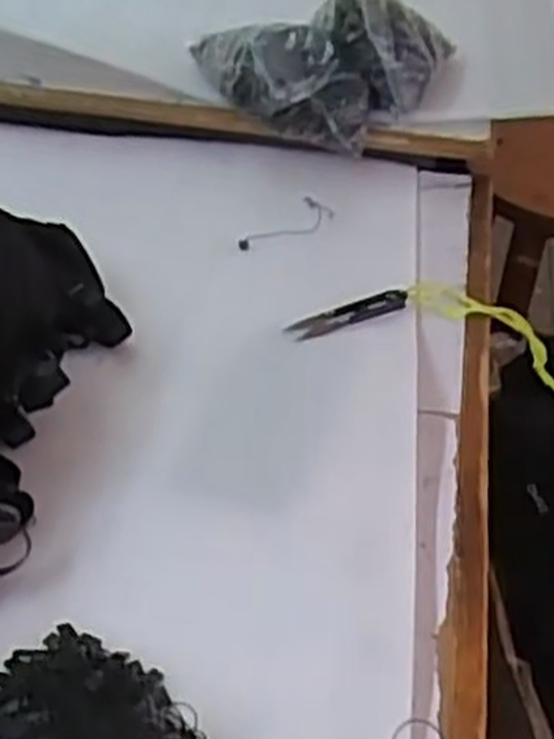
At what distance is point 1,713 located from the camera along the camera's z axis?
1.522 ft

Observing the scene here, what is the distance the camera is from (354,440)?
62.4 centimetres

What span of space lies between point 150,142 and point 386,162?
205 millimetres

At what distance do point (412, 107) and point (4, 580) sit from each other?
0.56 m

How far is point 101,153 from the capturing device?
3.049 ft

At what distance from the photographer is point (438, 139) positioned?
90.8 cm

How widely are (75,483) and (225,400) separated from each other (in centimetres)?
11.6

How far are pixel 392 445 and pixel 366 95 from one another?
384mm

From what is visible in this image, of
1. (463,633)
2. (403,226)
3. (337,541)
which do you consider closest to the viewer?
(463,633)

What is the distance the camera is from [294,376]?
0.67m

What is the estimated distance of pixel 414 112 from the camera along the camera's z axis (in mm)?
900

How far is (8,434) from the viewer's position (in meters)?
0.61

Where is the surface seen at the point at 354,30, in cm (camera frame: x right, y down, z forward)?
(6.7, -28.4, 89.3)

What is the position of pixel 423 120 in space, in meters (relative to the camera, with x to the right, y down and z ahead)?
(0.127, -0.213, 0.900)

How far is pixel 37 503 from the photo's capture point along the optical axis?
1.860 feet

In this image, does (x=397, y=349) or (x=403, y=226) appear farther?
(x=403, y=226)

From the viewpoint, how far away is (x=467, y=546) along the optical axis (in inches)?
22.47

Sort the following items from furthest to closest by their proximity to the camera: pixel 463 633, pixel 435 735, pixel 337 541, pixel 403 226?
1. pixel 403 226
2. pixel 337 541
3. pixel 463 633
4. pixel 435 735

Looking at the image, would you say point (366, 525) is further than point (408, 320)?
No

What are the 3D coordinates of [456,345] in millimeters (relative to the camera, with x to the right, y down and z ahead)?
(127, -17, 726)

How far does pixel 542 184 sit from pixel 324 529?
0.79 m

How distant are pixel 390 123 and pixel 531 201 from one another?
0.41m

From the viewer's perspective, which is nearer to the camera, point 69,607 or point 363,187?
point 69,607
